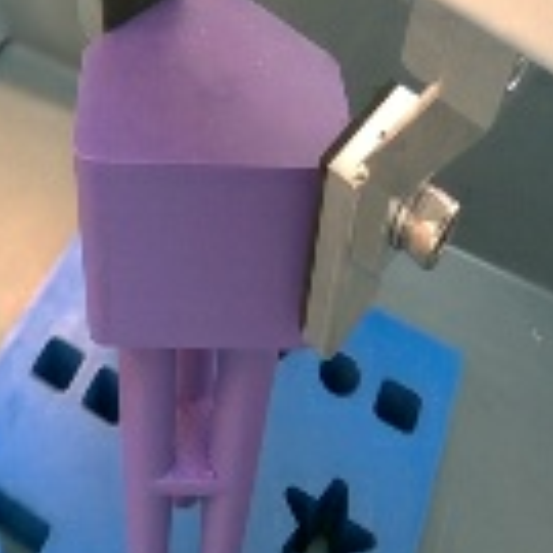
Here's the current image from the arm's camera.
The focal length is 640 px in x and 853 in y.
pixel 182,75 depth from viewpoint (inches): 4.9
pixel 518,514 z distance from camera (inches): 14.9
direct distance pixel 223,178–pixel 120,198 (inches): 0.7
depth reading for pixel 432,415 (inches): 13.6
